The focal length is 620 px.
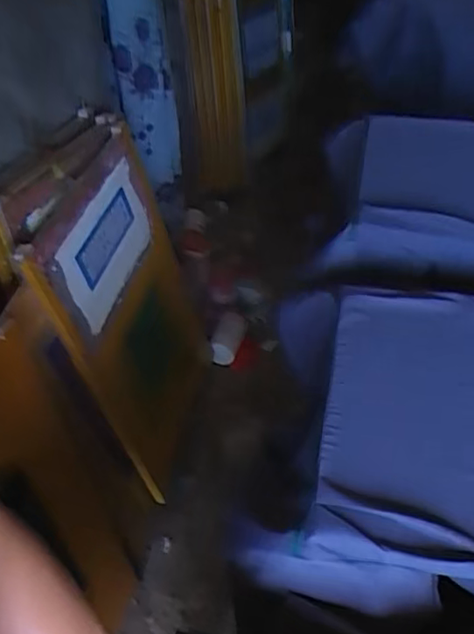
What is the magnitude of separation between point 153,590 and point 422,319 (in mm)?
1031

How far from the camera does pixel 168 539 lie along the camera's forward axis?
1.569 meters

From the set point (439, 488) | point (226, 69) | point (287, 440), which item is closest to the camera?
point (439, 488)

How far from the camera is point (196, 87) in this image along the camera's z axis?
2146mm

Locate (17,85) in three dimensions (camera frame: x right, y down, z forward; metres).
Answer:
(-0.437, -0.461, 1.296)

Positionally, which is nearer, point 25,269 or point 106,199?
point 25,269

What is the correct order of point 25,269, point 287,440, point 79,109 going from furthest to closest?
1. point 79,109
2. point 25,269
3. point 287,440

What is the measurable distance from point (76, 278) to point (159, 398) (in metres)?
0.423

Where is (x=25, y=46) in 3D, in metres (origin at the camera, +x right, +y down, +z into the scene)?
(-0.419, -0.534, 1.293)

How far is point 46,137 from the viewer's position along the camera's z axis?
139.0 cm

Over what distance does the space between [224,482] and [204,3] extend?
1470mm

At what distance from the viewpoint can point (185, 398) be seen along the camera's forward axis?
67.49 inches

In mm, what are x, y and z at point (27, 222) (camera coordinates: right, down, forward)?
(-396, -176, 1206)

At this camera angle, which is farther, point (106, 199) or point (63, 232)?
point (106, 199)

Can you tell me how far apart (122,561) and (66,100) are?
1.070 m

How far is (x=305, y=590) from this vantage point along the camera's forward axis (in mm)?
620

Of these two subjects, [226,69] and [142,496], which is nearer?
[142,496]

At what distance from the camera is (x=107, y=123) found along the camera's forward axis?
4.907 feet

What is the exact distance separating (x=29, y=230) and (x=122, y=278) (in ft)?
0.878

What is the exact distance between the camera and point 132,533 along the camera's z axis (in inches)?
55.04

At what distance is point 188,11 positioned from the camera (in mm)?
2014

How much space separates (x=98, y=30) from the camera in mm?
1573

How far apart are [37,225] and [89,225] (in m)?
0.115
